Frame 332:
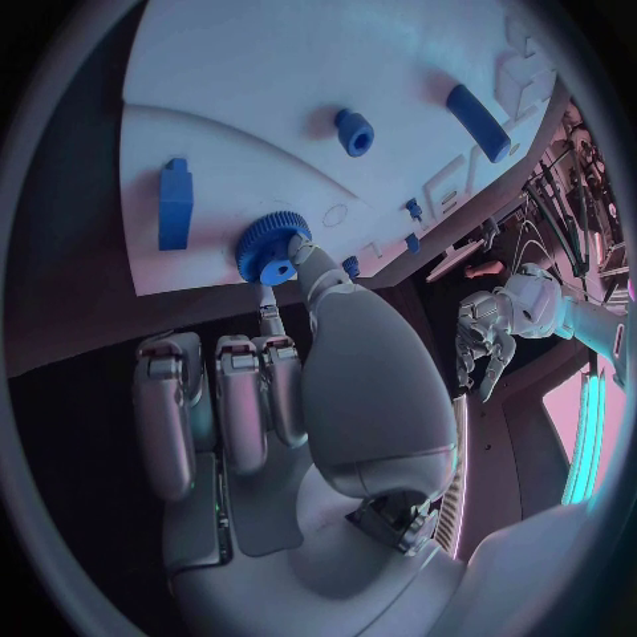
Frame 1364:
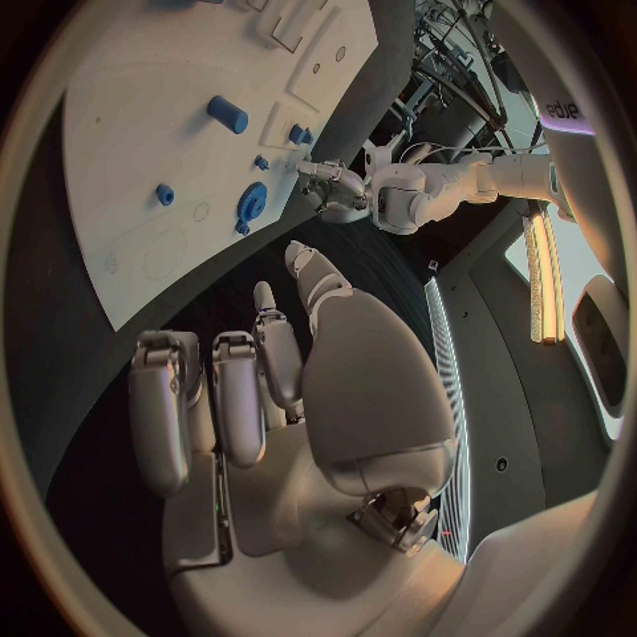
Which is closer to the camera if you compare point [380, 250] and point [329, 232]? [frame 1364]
Point [329, 232]
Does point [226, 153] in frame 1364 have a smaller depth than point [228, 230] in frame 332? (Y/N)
N
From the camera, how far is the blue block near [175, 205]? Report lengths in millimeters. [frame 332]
45 mm
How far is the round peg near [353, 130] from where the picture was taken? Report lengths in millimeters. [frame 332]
52 mm
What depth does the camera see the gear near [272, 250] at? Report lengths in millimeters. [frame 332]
117 mm
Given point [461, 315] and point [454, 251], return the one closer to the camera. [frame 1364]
Point [461, 315]
